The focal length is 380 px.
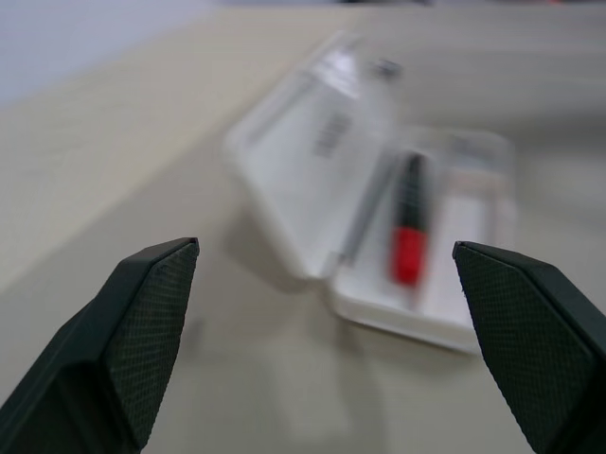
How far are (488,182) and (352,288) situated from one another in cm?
13.7

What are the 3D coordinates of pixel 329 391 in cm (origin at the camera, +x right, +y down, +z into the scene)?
(1.2, 7.0, 16.2)

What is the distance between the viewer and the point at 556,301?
0.066 meters

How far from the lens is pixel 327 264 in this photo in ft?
0.663

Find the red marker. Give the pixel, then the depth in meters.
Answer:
[408,227], 0.219 meters

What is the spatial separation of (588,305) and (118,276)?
0.282 feet

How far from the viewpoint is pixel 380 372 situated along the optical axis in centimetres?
16.5

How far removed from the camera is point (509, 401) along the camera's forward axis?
0.247 ft

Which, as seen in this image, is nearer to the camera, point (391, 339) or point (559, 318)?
point (559, 318)

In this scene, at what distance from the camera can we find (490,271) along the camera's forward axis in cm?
8.5

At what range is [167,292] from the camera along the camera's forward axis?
79 mm

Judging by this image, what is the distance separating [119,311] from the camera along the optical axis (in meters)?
0.063

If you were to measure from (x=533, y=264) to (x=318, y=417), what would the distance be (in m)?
0.113

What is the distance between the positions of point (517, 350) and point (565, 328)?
1.4 cm

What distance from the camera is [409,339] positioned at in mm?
175

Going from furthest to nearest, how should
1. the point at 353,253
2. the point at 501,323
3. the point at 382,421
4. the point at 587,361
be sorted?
the point at 353,253 → the point at 382,421 → the point at 501,323 → the point at 587,361

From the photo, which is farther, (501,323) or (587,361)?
(501,323)

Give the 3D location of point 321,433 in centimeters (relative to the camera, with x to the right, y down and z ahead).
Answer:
(0.8, 8.2, 14.9)
